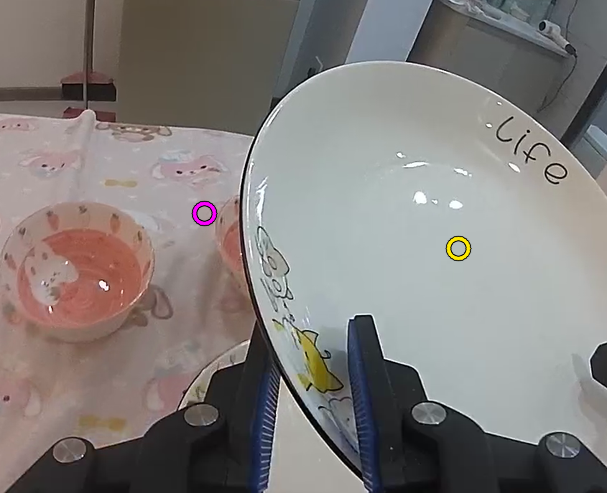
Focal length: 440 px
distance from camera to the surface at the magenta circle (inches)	17.6
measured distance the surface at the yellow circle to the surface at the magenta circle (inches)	12.5
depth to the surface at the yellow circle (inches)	7.0
